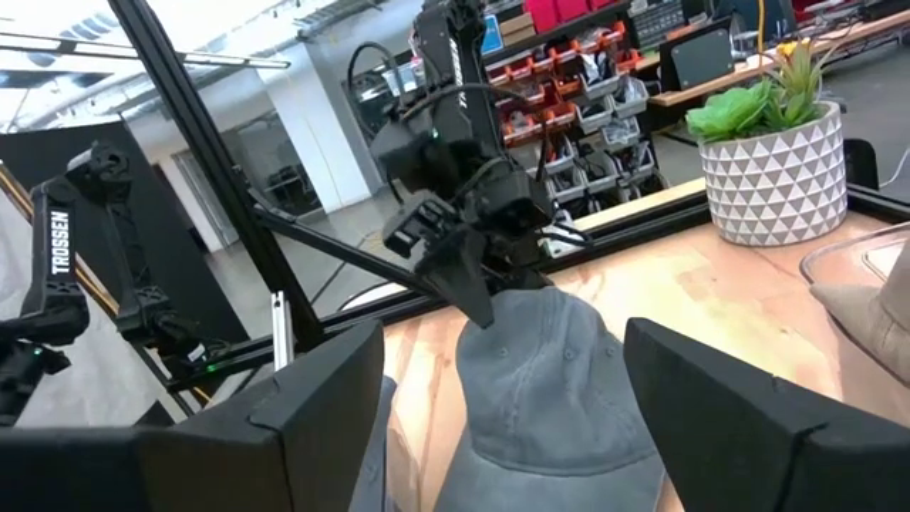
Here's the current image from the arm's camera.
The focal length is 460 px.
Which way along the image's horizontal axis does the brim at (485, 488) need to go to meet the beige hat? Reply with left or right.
right
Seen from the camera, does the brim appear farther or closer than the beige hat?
farther
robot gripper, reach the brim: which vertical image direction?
down
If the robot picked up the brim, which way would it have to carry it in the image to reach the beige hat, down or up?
up
